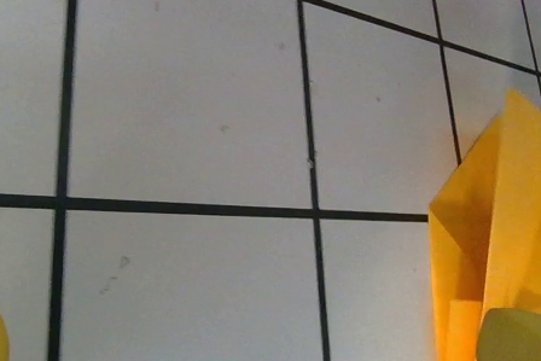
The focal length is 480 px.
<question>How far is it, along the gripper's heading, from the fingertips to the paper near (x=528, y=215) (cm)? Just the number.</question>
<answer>12.8</answer>
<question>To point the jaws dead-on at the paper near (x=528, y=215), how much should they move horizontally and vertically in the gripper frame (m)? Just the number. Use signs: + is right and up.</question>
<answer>(0.142, -0.057)</answer>
